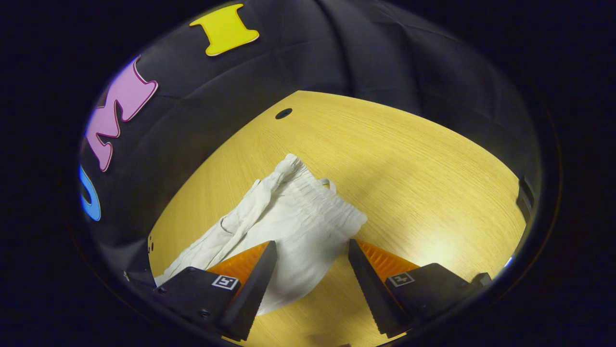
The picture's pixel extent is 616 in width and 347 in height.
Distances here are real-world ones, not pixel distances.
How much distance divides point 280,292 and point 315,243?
0.078 m

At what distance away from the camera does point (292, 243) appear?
0.501 feet

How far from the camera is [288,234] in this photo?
161mm

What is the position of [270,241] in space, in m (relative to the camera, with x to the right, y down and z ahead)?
(-0.040, 0.075, 0.144)

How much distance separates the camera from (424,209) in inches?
5.18

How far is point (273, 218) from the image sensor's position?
183 mm

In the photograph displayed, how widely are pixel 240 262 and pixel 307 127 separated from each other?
28.8 cm

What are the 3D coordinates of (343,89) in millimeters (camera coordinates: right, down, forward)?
(143, -406, 527)

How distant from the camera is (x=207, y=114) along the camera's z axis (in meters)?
0.332

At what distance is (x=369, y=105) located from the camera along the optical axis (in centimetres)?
27.6

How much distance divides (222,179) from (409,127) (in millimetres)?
395

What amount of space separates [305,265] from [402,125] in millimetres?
271

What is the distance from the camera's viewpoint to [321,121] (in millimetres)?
302

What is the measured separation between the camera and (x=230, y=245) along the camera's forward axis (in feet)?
0.581

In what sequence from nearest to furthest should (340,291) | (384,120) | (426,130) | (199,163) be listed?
(340,291)
(426,130)
(384,120)
(199,163)

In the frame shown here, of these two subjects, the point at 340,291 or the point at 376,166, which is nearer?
the point at 340,291

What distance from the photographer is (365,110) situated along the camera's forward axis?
0.890 ft

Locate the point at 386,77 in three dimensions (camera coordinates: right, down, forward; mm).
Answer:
(253, -372, 356)

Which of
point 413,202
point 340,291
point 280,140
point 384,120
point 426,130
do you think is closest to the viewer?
point 340,291

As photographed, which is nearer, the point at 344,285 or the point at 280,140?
the point at 344,285

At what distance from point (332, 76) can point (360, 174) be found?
20.75 inches

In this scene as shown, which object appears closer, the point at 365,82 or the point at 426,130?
the point at 426,130

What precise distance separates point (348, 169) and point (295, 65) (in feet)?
1.506
